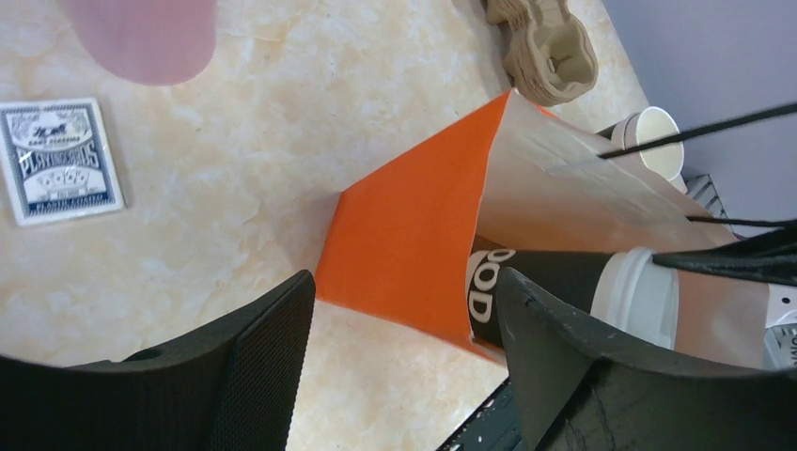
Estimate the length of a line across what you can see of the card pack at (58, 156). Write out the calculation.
Physical span ≈ 9.0 cm
Endpoints: (49, 100), (69, 218)
Span in the image = √((69 − 49)² + (218 − 100)²) = 120 px
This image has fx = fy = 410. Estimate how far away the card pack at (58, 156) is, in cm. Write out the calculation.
Depth = focal length × physical span / span in the image = 410 × 9.0 / 120 = 30.8 cm
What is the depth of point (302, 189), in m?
0.400
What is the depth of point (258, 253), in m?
0.375
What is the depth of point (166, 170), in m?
0.348
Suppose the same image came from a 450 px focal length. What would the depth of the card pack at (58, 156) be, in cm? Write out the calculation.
Depth = focal length × physical span / span in the image = 450 × 9.0 / 120 = 33.8 cm
